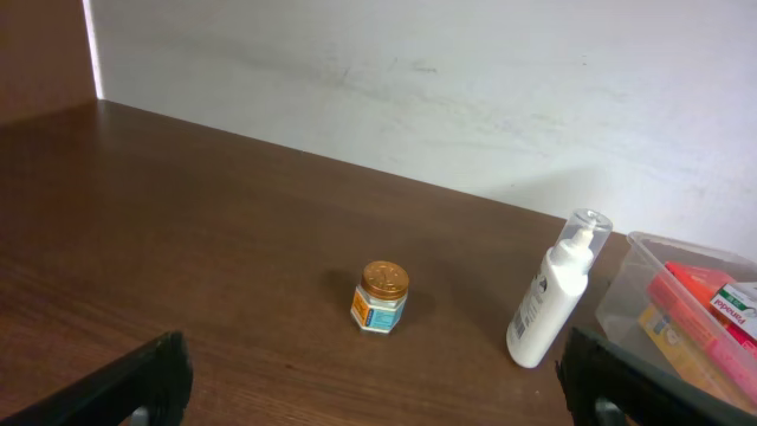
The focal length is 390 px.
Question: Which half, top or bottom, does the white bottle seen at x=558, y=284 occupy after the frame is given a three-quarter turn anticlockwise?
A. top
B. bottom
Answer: B

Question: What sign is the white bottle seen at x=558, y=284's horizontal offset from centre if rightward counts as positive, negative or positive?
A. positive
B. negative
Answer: A

